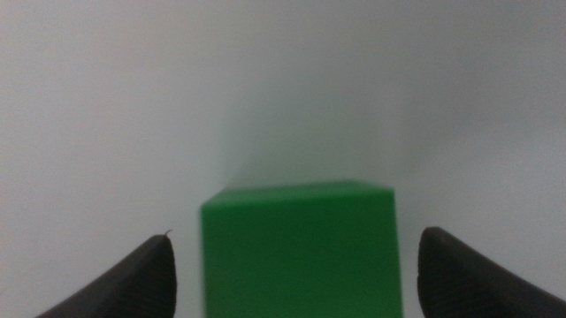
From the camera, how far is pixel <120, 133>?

16 centimetres

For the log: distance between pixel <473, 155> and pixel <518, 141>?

2 centimetres

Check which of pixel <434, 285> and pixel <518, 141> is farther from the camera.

pixel <518, 141>

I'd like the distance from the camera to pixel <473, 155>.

17 centimetres

